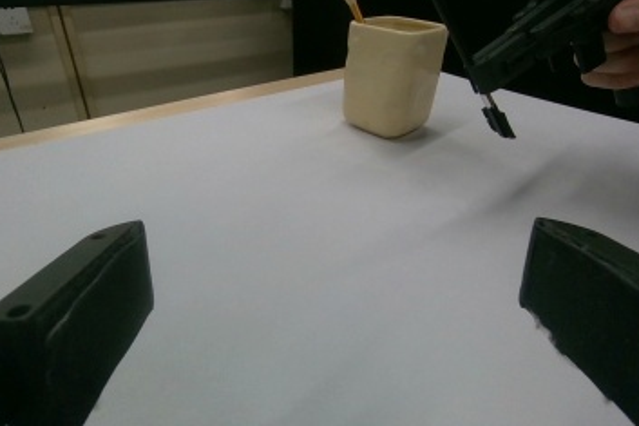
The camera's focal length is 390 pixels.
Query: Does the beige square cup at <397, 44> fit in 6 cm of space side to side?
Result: nope
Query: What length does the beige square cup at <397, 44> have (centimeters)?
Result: 13.7 cm
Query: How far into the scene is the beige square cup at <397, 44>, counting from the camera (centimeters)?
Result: 37.0 cm
